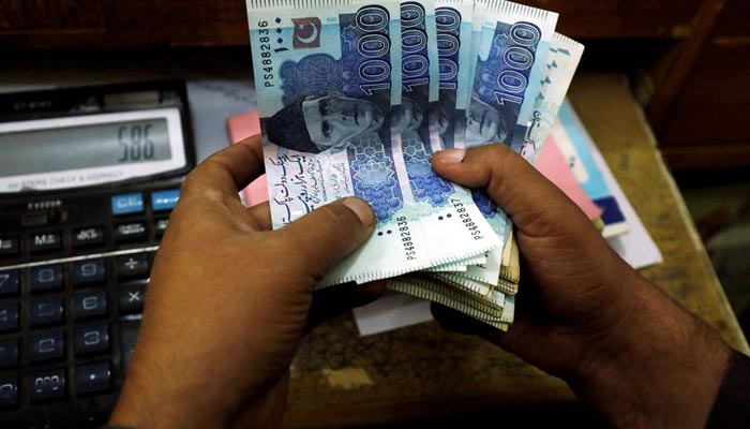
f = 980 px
The pink paper at (242, 133) lies at roughly 52.3 centimetres from the camera.
Along the camera's viewing axis, the calculator button at (128, 341) is 43.9 centimetres out.
Between the white paper at (636, 233) and the blue banknote at (550, 95), the one closer to the camera is the blue banknote.
